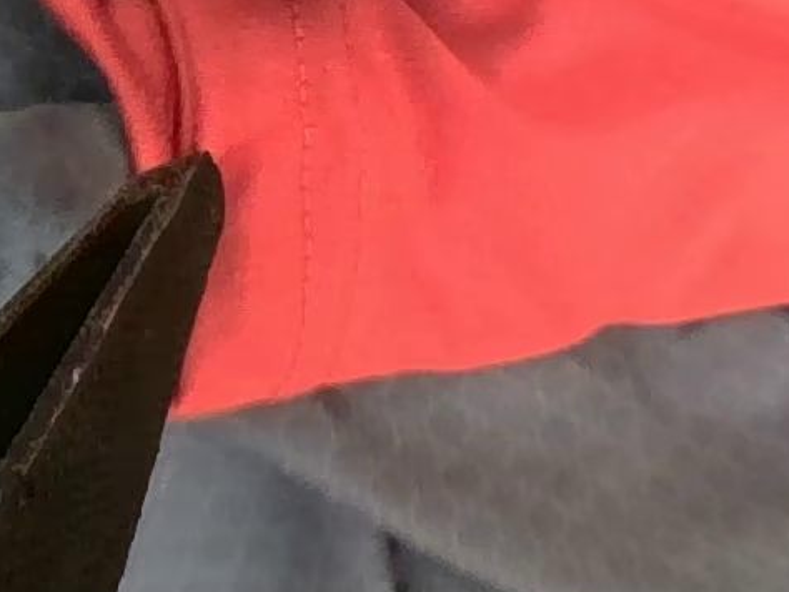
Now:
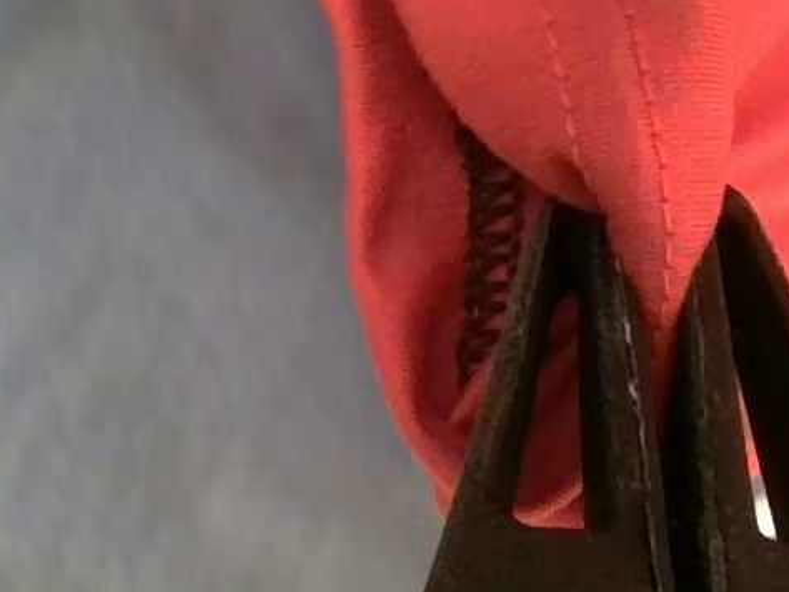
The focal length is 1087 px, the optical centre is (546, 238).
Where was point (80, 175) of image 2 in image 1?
out of view
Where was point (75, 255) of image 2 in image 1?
out of view
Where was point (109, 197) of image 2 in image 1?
out of view
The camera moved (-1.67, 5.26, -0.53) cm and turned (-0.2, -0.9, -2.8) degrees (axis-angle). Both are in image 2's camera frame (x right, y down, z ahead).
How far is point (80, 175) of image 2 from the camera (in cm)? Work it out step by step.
Match in image 1: out of view, so can't triangulate
Depth by eye ≈ 17.4 cm
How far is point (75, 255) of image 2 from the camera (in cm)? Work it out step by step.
Match in image 1: out of view, so can't triangulate
Depth by eye ≈ 17.8 cm
